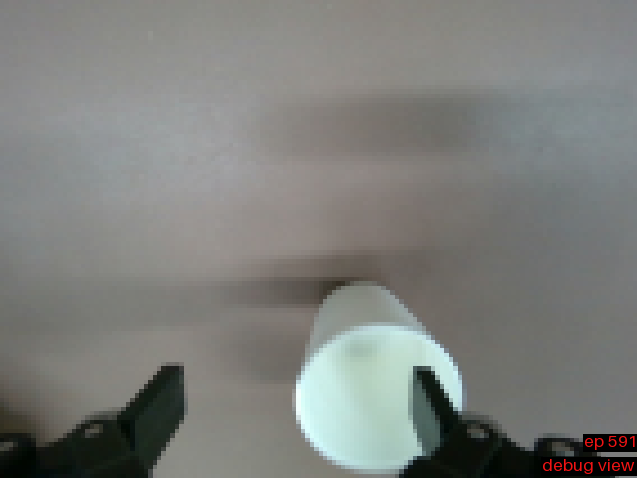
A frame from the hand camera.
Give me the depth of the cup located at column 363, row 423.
0.19 meters

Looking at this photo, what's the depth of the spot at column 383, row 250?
0.24 meters

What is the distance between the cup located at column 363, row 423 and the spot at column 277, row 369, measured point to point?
0.09 meters

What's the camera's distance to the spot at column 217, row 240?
0.24 meters

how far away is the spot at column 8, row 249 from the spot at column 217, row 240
0.13 meters

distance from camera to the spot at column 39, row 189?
0.23 meters

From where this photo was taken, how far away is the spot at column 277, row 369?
0.26 meters

